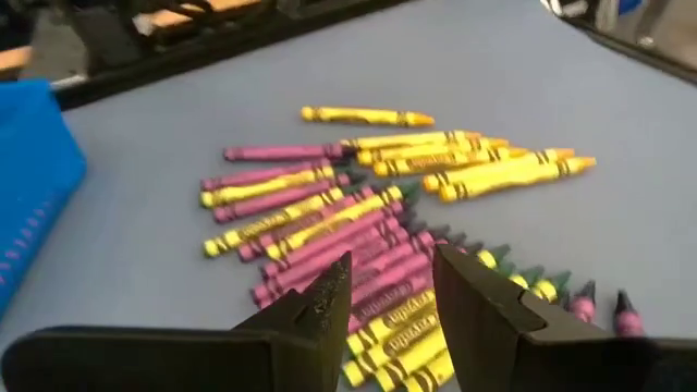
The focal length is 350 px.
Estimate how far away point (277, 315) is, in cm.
6.3
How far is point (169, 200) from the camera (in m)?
0.21
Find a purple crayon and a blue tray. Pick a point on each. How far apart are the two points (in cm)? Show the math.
Purple crayon: at (277, 152), depth ≈ 22.3 cm
Blue tray: at (41, 159), depth ≈ 19.9 cm
Offset in the image plane ≈ 13.0 cm
Depth offset = 22.3 - 19.9 = 2.4 cm
Distance = sqrt(offset in the image plane^2 + depth offset^2) = sqrt(13.0^2 + 2.4^2) = 13.2 cm
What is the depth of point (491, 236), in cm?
17.9
